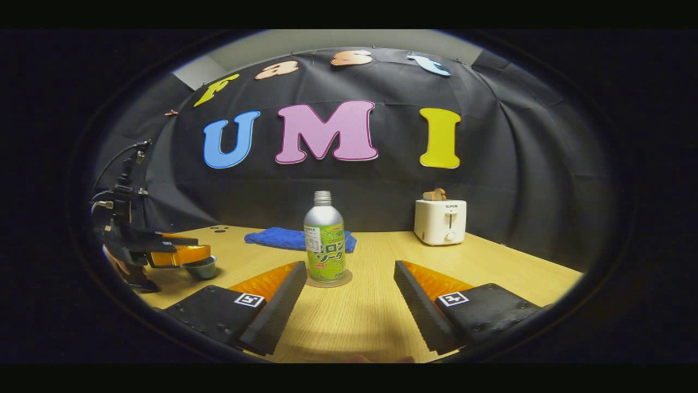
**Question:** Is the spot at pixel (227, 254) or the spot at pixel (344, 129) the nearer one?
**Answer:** the spot at pixel (227, 254)

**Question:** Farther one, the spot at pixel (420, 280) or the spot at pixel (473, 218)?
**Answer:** the spot at pixel (473, 218)

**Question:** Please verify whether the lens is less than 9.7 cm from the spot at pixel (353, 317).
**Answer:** no

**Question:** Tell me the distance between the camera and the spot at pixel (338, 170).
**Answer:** 59.9 cm

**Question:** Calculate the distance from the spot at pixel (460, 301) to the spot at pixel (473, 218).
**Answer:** 69.4 cm

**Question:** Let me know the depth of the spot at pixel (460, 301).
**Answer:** 6.4 cm

